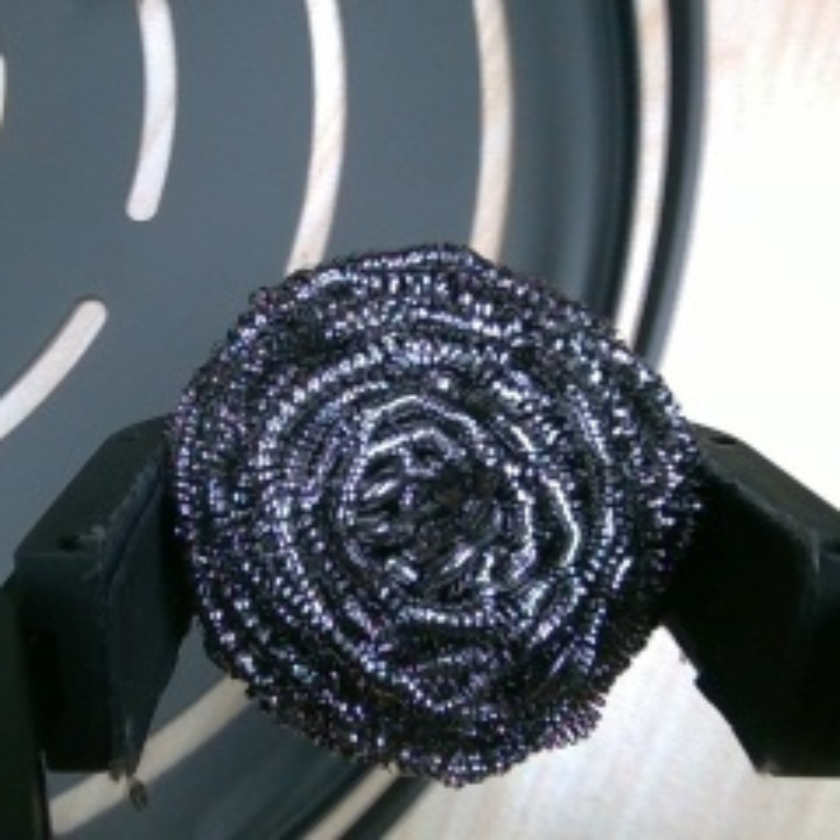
**Question:** What distance is the round steel scourer from the camera at? Tell me briefly.
**Answer:** Looks like 77 mm.

**Question:** I need the width of the round steel scourer. Tell me briefly.
**Answer:** Approximately 56 mm.

